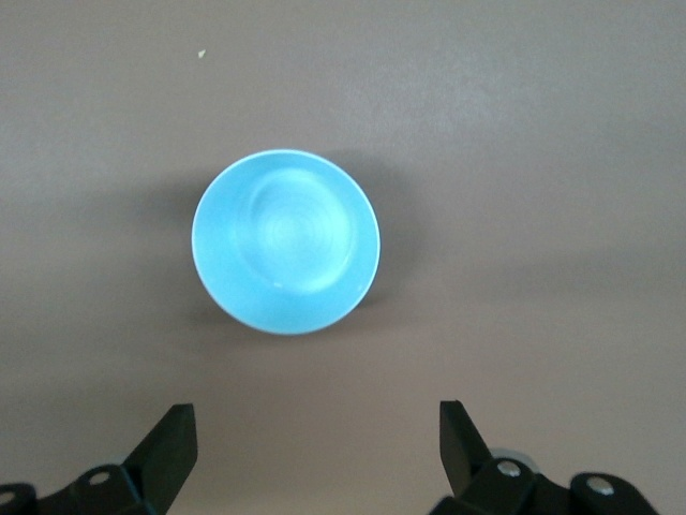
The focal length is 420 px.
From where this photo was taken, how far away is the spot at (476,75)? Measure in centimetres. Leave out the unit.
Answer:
28.2
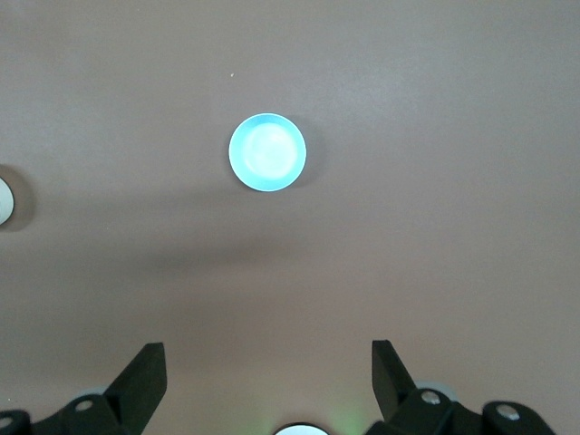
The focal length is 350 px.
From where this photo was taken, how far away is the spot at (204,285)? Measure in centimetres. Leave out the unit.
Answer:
64.6
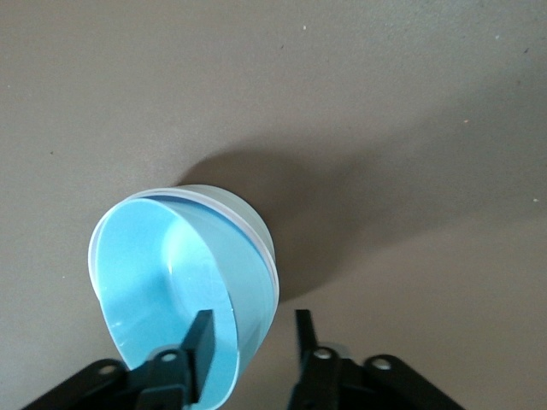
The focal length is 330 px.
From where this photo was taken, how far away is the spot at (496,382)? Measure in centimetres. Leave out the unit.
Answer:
23.4
